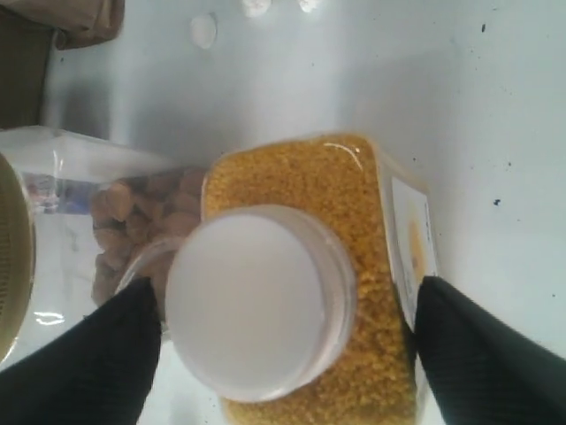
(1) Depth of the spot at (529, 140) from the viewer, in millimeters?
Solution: 204
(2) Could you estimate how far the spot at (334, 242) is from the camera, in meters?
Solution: 0.095
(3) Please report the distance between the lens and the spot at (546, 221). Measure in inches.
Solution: 7.8
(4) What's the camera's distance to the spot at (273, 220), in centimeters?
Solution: 8.7
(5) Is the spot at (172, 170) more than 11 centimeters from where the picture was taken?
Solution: Yes.
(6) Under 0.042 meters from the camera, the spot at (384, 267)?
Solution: No.
